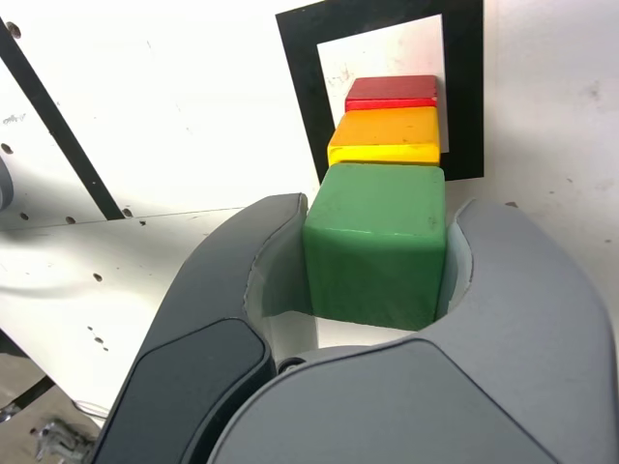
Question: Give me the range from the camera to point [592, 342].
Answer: ~60 millimeters.

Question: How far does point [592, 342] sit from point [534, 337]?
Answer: ~9 millimeters.

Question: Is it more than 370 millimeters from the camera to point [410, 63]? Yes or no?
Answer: No.

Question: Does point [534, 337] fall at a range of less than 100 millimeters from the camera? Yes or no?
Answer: Yes.

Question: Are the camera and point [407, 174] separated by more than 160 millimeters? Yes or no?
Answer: No.

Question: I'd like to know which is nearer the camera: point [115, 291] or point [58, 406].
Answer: Point [115, 291].

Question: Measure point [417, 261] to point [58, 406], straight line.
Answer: ~3343 millimeters.

